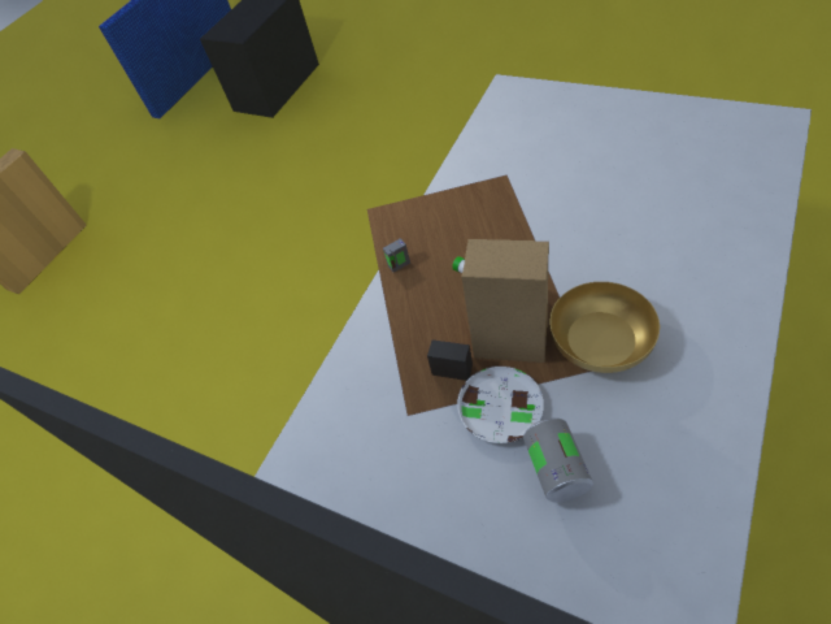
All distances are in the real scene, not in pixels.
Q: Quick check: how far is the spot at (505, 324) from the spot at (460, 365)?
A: 11 cm.
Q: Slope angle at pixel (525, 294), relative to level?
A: 90 degrees.
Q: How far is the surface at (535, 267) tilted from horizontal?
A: 0 degrees.
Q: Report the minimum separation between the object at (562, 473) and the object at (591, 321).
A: 11 cm.
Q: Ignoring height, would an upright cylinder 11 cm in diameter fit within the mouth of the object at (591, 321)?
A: Yes.
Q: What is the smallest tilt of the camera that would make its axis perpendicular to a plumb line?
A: 52 degrees.
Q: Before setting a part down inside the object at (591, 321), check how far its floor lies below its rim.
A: 5 cm.
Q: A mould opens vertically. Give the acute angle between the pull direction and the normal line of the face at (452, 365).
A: 88 degrees.
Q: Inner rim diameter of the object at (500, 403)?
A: 14 cm.
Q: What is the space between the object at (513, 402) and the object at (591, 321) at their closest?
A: 7 cm.
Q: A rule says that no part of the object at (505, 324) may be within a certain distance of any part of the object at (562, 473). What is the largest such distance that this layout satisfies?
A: 14 cm.
